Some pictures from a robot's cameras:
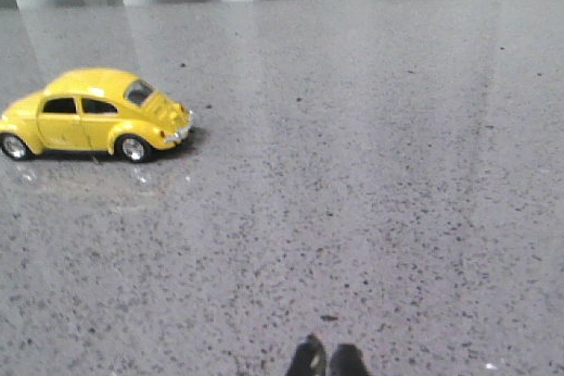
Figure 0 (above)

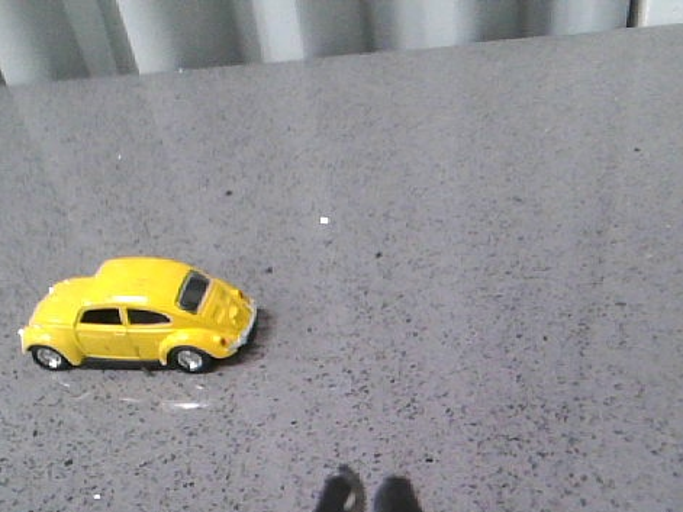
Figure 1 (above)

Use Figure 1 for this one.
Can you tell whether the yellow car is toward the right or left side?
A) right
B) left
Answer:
B
